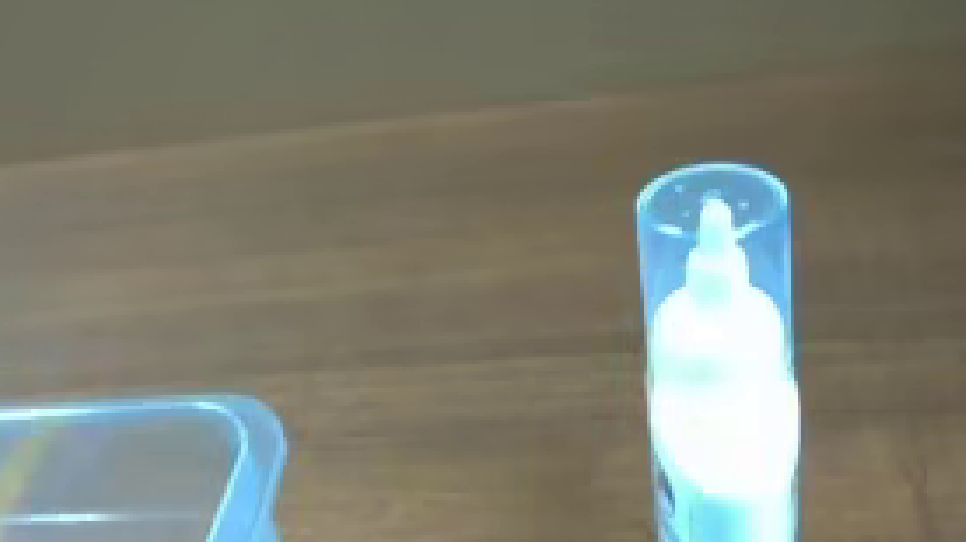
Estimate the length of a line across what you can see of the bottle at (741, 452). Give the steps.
Actual span ≈ 2.7 cm
Edges: (656, 457), (796, 450)
Apparent span = √((796 − 656)² + (457 − 450)²) = 140 px
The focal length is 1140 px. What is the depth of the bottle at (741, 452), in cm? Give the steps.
Depth = focal length × actual span / apparent span = 1140 × 2.7 / 140 = 22.0 cm
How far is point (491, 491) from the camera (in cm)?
36.3
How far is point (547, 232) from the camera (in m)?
0.493
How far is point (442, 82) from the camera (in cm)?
60.7
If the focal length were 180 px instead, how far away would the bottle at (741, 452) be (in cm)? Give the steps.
Depth = focal length × actual span / apparent span = 180 × 2.7 / 140 = 3.5 cm
